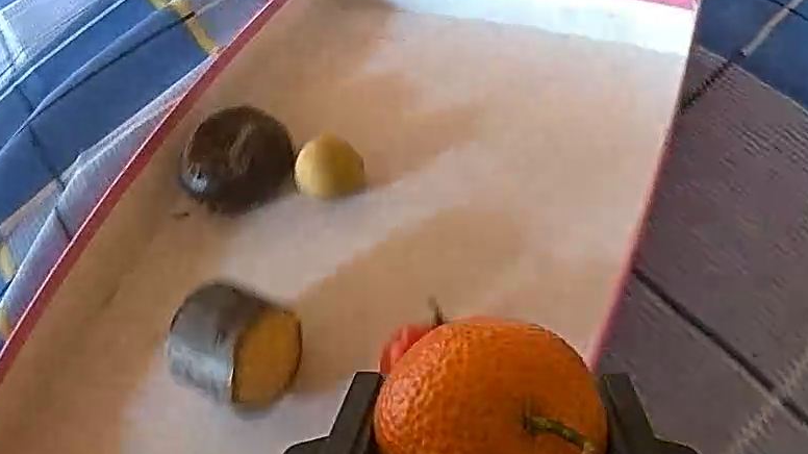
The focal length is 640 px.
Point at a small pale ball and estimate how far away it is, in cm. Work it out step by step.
Location: (328, 166)
Opposite edges: (293, 173), (364, 159)
Span in the image = sqrt((364 - 293)^2 + (173 - 159)^2) = 72 px
Real span: about 2.6 cm
Distance = focal length * real span / span in the image = 640 * 2.6 / 72 = 23.1 cm
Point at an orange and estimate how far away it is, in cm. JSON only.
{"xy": [489, 429], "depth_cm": 9.1}
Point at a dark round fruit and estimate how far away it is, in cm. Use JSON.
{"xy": [234, 158], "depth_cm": 22.7}
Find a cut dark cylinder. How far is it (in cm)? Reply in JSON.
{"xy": [234, 358], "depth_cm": 16.3}
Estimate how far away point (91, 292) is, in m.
0.216
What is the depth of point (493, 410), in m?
0.092
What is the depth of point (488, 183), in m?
0.230
